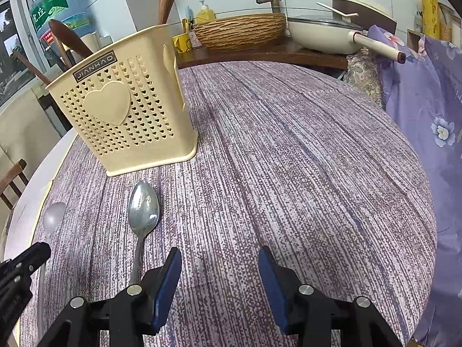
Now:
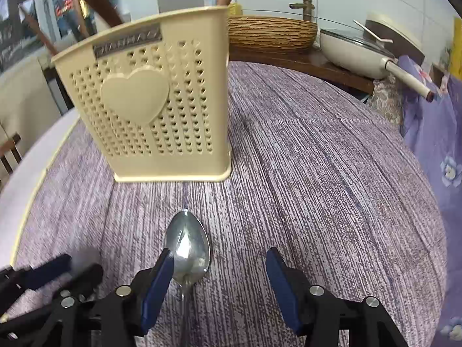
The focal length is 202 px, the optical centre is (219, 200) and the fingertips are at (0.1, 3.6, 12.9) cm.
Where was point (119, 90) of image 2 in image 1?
[96, 100]
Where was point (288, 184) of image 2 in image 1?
[245, 153]
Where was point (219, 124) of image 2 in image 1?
[172, 112]
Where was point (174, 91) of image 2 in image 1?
[133, 95]
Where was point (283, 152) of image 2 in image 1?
[242, 128]
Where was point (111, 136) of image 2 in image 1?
[98, 138]
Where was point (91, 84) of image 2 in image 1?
[76, 100]
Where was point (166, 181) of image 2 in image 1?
[146, 168]
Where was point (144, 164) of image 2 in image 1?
[126, 157]
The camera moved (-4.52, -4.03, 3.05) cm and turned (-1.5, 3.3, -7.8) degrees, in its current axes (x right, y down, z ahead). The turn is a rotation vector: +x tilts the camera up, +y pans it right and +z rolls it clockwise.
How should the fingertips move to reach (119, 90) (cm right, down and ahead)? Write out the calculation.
Match in image 1: (96, 100)
Lens distortion: too large to triangulate
Depth by eye ≈ 12.0 cm
Right of the camera ≈ -7.4 cm
Down from the camera ≈ -8.1 cm
Offset = (right, down, depth) - fingertips = (-7.4, -8.1, 12.0) - (0.1, 3.6, 12.9) = (-7.5, -11.7, -0.9) cm
Is that point where the fingertips would close? no
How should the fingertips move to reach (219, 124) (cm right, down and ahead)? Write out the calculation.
Match in image 1: (172, 112)
Lens distortion: too large to triangulate
Depth by eye ≈ 15.2 cm
Right of the camera ≈ -0.1 cm
Down from the camera ≈ -6.0 cm
Offset = (right, down, depth) - fingertips = (-0.1, -6.0, 15.2) - (0.1, 3.6, 12.9) = (-0.2, -9.6, 2.3) cm
Is that point where the fingertips would close? no
